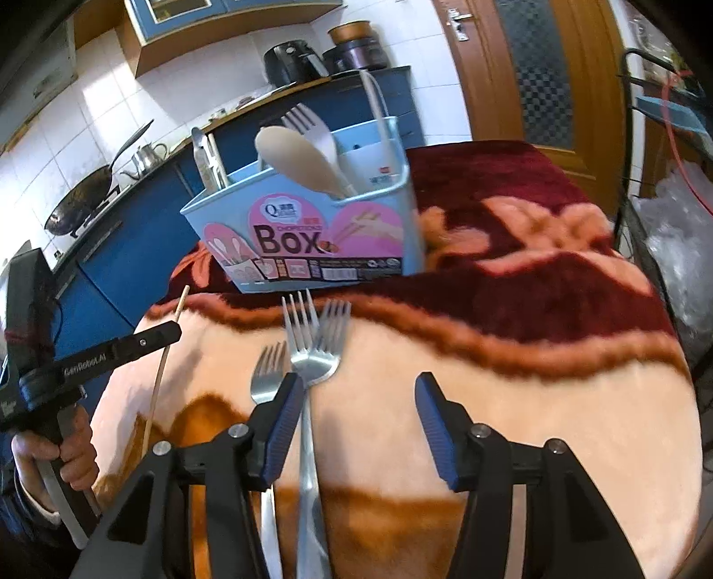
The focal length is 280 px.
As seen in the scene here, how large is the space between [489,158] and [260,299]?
0.339m

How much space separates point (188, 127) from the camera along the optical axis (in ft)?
2.792

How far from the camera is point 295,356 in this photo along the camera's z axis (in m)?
0.174

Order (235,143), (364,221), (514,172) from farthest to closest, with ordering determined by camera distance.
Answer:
(235,143) > (514,172) > (364,221)

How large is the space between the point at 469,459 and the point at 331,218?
156 mm

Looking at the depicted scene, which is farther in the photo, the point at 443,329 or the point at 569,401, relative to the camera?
the point at 443,329

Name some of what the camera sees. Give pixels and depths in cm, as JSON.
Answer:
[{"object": "forks", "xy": [308, 352], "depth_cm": 17.2}]

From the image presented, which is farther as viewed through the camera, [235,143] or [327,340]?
[235,143]

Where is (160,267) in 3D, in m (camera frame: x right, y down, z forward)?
(-0.554, -0.119, 0.617)

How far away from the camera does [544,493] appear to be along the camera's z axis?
0.049 metres

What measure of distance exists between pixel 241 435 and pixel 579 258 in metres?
0.224

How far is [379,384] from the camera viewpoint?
14.5 cm

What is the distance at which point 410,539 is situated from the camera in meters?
0.086

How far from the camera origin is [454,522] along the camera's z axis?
8.5 centimetres

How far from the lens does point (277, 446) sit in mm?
78

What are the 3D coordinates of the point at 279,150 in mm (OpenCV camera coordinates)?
(-40, -81, 119)

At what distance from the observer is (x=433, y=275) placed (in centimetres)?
18.8

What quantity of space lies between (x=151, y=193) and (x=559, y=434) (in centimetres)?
86.3
